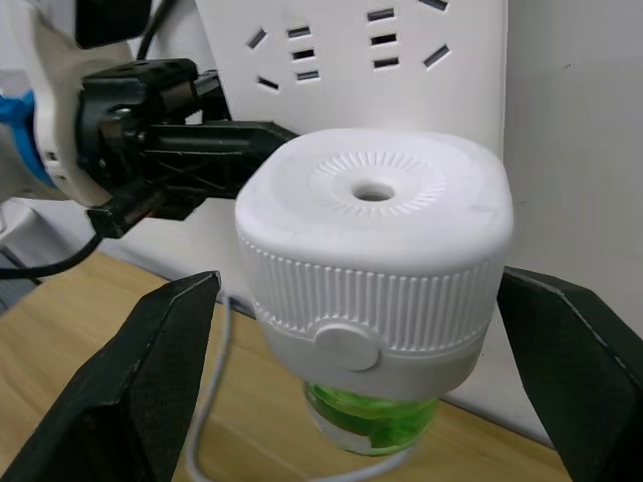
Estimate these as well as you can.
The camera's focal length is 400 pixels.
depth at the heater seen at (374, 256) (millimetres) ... 67
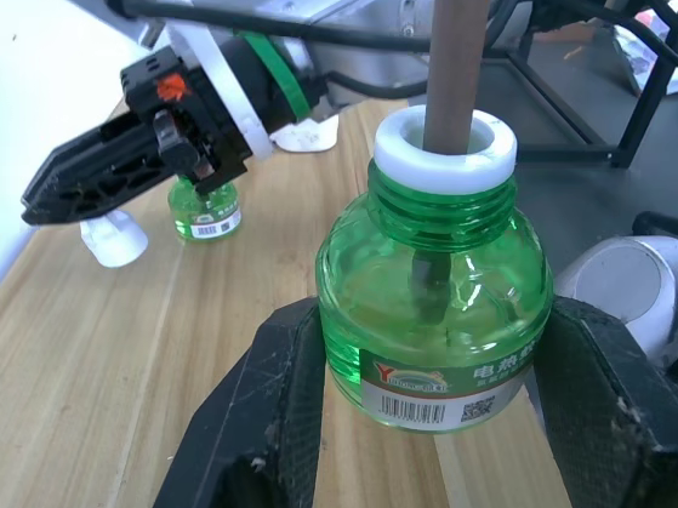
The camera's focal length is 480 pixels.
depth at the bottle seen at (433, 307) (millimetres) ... 76
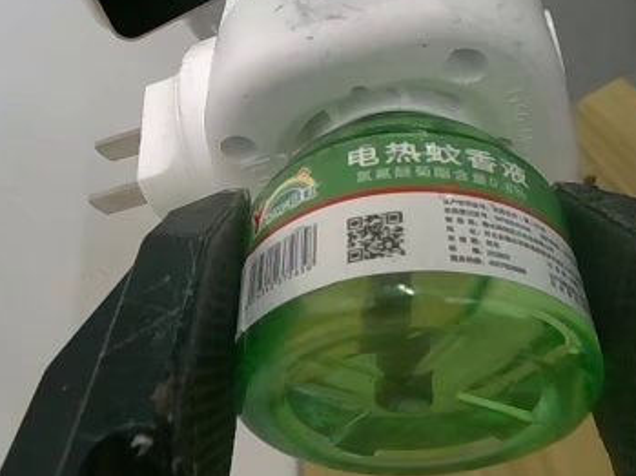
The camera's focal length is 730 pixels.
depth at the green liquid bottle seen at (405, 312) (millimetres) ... 69
